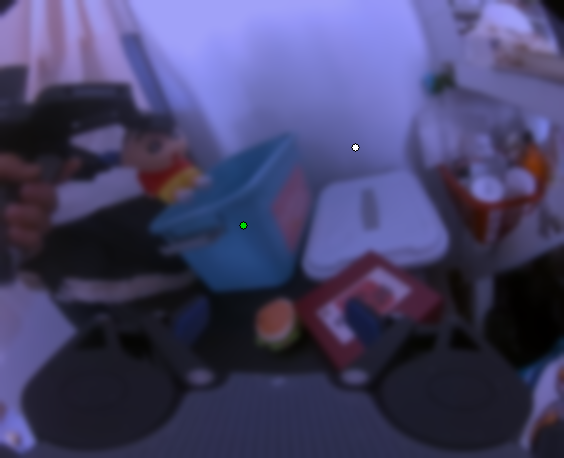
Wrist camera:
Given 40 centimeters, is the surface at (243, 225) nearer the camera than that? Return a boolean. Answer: true
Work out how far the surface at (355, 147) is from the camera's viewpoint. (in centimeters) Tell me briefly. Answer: Depth: 53.5 centimeters.
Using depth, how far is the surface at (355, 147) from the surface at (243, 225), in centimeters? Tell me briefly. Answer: Looks like 36.1 centimeters.
